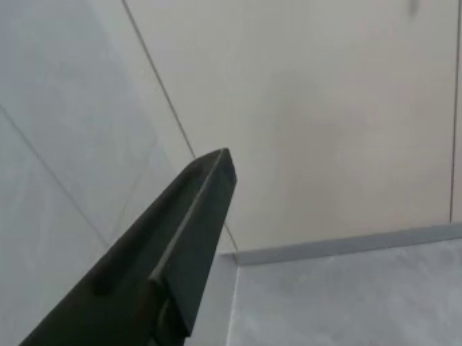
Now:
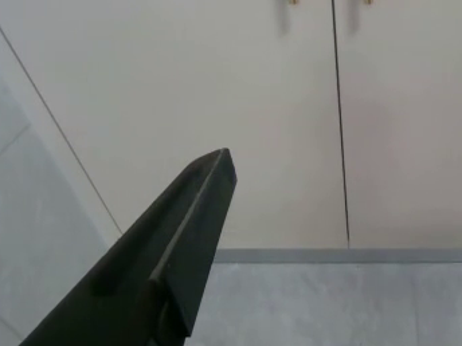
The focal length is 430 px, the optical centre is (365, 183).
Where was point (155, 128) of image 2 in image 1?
[279, 122]
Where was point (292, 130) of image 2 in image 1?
[411, 110]
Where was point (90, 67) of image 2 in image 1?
[223, 68]
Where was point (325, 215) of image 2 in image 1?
[432, 192]
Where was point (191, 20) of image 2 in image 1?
[328, 10]
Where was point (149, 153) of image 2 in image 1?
[270, 149]
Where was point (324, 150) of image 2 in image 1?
[439, 127]
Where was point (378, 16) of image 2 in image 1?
out of view
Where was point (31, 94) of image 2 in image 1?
[161, 102]
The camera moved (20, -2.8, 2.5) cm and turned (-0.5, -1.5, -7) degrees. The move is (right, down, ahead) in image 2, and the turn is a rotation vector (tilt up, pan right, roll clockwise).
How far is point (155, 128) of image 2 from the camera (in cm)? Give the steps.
In image 1: (279, 122)
Lens distortion: small
Without the rotation = (279, 122) rotated by (0.5, 1.5, 7) degrees = (299, 109)
Disparity in x = 299 - 155 = 144 px
Pixels from centre = 299 - 365 = -66 px
Depth = (focal length × move right - pixels from centre × move ahead) / disparity = (430 × 20 - (-66) × 2.5) / 144 = (8600 - (-165)) / 144 = 8765 / 144 = 60.9 cm
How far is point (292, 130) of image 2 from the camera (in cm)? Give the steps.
In image 1: (411, 110)
Lens distortion: small
Without the rotation = (411, 110) rotated by (0.5, 1.5, 7) degrees = (431, 113)
Disparity in x = 431 - 292 = 139 px
Pixels from centre = 431 - 365 = 66 px
Depth = (focal length × move right - pixels from centre × move ahead) / disparity = (430 × 20 - 66 × 2.5) / 139 = (8600 - 165) / 139 = 8435 / 139 = 60.7 cm
